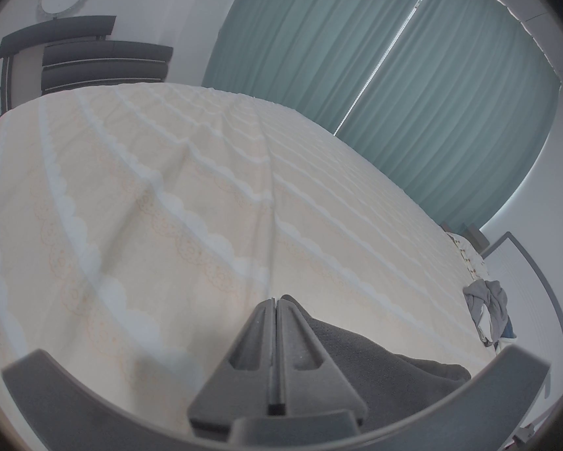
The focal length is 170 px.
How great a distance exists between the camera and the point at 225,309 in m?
0.096

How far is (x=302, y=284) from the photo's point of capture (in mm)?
138

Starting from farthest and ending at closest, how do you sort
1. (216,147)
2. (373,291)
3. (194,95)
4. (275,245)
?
(194,95)
(216,147)
(373,291)
(275,245)

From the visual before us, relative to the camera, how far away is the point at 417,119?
97.5 centimetres

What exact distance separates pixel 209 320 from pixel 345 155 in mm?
741

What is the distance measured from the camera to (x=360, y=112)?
114.0cm

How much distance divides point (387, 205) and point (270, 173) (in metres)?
0.409

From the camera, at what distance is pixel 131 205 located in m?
0.101

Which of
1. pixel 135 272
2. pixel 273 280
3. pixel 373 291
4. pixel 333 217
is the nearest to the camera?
pixel 135 272

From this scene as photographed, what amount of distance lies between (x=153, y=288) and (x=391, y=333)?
0.218 m

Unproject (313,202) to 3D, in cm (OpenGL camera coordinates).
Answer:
(4.5, 3.3, -23.8)

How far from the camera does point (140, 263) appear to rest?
0.084 m

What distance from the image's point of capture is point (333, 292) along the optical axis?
5.86 inches

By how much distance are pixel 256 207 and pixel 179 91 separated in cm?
41.1

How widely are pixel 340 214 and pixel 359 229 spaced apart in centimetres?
3.9

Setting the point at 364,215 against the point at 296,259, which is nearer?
the point at 296,259

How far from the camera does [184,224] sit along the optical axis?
118 millimetres

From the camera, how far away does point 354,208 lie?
302 mm

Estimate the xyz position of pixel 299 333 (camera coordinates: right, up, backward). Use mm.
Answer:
(8, -46, -66)

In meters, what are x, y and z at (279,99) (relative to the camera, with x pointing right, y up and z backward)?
(-0.008, 1.148, -1.323)

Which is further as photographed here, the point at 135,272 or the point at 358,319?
the point at 358,319

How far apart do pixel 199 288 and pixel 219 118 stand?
318 mm

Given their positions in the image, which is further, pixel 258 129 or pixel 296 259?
pixel 258 129
